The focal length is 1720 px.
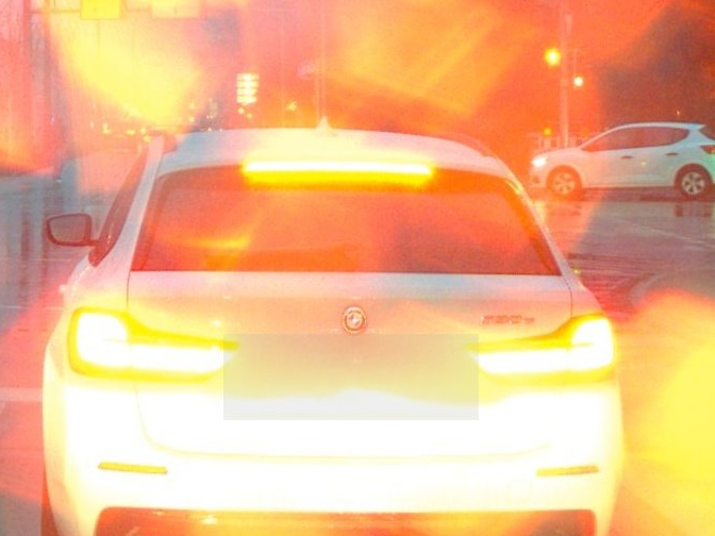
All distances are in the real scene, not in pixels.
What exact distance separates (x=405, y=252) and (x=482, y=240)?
0.72 ft

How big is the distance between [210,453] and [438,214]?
0.92m

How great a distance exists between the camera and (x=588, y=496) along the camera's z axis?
4.97m

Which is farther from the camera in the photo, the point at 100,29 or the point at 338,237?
the point at 100,29

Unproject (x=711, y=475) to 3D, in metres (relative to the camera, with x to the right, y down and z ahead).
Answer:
(0.98, 0.54, 4.93)

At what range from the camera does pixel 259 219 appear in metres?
4.90

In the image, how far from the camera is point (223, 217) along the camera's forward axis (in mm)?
4956

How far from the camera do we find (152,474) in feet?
15.0

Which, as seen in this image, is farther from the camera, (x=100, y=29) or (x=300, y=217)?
(x=100, y=29)

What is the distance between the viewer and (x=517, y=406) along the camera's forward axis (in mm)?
4968

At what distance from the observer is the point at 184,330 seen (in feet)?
16.0

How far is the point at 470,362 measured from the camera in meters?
4.97

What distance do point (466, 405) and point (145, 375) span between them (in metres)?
0.91

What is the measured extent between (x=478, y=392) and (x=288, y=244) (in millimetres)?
670

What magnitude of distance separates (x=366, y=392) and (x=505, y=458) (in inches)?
17.1

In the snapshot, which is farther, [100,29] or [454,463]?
[100,29]

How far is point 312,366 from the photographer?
4.88 metres

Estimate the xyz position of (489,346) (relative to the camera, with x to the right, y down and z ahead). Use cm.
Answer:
(37, 21, 498)

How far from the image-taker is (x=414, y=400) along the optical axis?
4.93 meters

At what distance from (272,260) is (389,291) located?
13.5 inches

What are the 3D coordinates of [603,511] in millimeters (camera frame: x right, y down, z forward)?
(683, 642, 4945)
